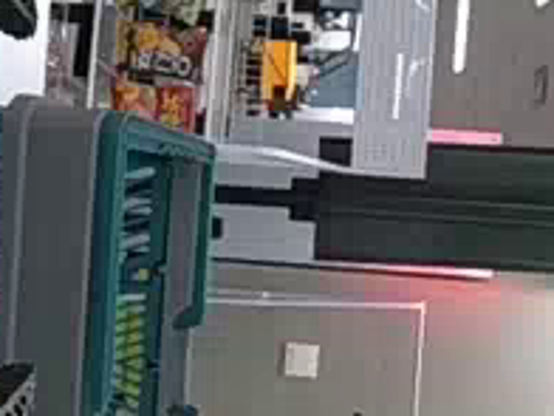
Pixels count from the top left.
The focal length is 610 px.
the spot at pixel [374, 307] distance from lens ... 2183 mm
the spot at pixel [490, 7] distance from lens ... 5587 mm
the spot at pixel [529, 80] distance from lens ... 4456 mm
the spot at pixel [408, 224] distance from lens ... 1608 mm
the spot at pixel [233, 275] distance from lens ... 2378 mm
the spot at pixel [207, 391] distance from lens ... 2375 mm
